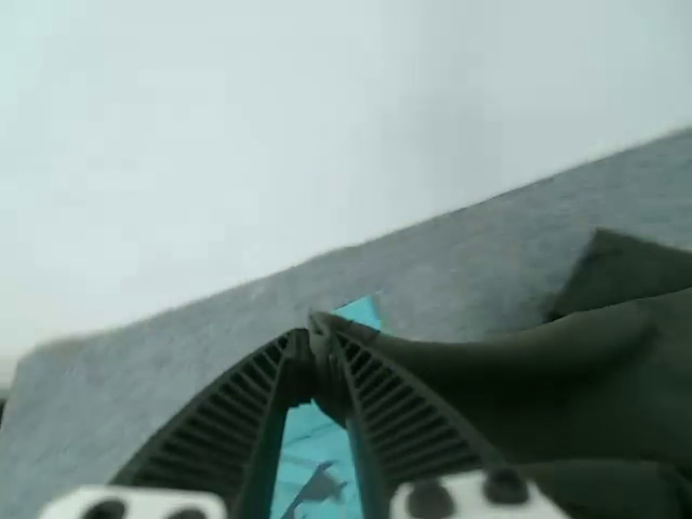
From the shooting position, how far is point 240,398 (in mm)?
102

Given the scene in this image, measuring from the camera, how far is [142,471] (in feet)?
0.27

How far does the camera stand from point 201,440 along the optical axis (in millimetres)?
90

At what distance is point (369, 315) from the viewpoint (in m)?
0.39

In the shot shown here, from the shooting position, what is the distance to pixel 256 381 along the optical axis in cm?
11.1

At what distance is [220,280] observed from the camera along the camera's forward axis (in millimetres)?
435

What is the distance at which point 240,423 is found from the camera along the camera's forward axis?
0.10 m

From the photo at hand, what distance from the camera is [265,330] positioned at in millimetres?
399

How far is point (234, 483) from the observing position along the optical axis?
3.20 inches
